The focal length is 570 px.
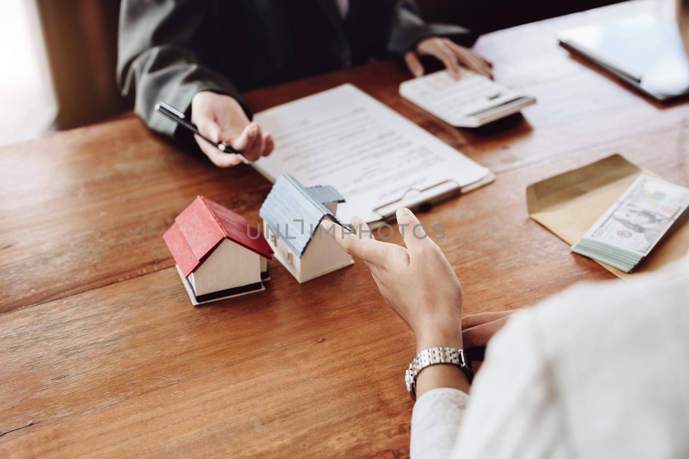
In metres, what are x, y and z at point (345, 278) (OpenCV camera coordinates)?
(0.00, 0.08, 0.93)

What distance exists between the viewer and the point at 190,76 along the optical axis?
127 centimetres

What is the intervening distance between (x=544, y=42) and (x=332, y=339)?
1.24m

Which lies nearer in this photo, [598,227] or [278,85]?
[598,227]

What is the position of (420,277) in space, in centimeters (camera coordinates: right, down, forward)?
(10, 6, 73)

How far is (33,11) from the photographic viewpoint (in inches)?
84.0

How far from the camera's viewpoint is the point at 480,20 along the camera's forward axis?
276cm

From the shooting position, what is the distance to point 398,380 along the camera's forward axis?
75 centimetres

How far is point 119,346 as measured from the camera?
2.65 ft

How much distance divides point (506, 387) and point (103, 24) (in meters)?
2.09

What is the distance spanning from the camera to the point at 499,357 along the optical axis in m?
0.43

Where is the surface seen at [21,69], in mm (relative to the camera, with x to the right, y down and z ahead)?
(-1511, -752, 2648)

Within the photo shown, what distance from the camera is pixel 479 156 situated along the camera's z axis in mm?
1208

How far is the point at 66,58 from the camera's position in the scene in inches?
83.2

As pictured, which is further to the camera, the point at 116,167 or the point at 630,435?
the point at 116,167

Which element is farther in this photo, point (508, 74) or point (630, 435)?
point (508, 74)

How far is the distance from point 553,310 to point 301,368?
17.1 inches

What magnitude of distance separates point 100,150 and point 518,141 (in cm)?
92

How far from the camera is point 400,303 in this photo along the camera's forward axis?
75 centimetres

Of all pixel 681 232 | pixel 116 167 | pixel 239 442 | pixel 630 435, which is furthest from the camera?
pixel 116 167

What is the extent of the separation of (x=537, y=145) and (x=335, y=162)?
1.48ft

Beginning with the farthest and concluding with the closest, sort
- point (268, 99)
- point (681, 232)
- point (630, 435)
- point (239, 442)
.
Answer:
point (268, 99), point (681, 232), point (239, 442), point (630, 435)

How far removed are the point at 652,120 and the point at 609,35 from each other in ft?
1.45
